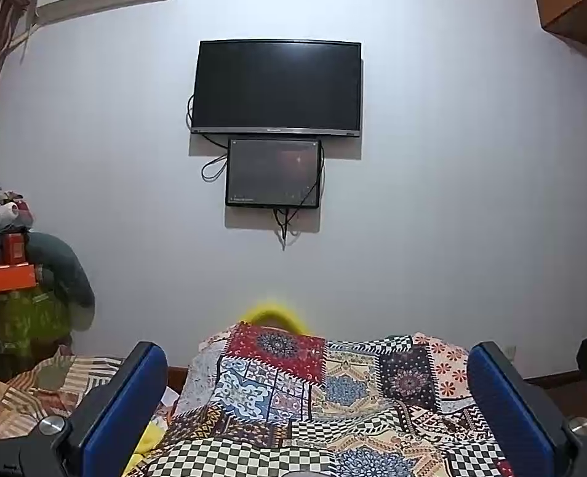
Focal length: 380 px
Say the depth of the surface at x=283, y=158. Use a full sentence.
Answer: From the lens, the surface at x=283, y=158 is about 155 cm away.
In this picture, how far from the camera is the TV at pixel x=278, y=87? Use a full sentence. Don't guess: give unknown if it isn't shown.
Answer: Seen from the camera, the TV at pixel x=278, y=87 lies at a depth of 153 cm.
